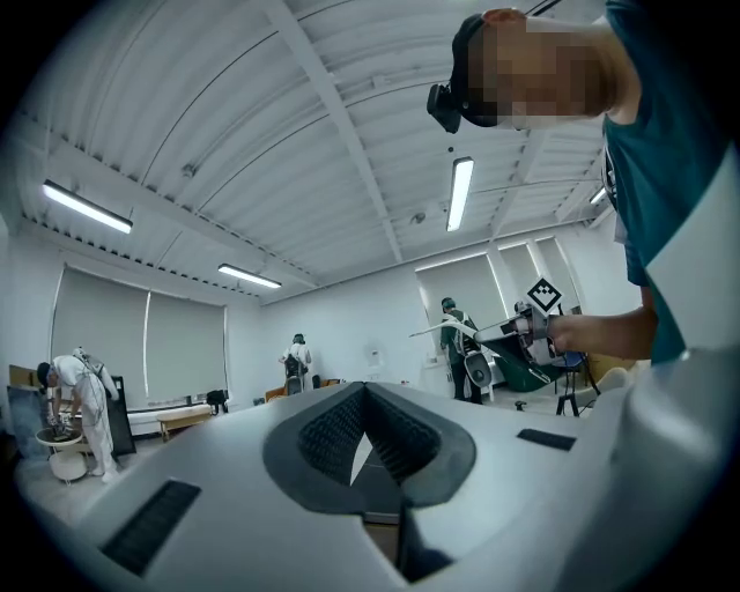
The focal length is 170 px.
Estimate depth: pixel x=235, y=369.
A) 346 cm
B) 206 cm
A
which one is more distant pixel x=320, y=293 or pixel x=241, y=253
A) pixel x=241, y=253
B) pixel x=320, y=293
B
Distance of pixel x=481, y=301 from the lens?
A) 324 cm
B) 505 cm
A
